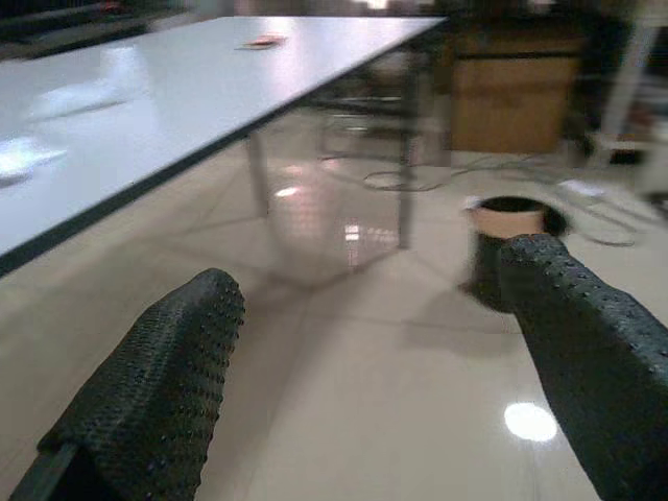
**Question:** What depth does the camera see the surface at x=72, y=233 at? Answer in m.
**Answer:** approximately 0.347 m

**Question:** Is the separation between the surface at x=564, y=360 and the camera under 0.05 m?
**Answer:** no

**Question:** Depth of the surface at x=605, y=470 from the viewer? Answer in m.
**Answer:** approximately 0.065 m

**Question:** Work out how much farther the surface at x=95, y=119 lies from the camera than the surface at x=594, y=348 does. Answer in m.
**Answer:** approximately 0.476 m

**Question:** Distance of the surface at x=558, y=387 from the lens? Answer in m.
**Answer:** approximately 0.078 m

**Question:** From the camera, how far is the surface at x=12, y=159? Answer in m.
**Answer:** approximately 0.407 m

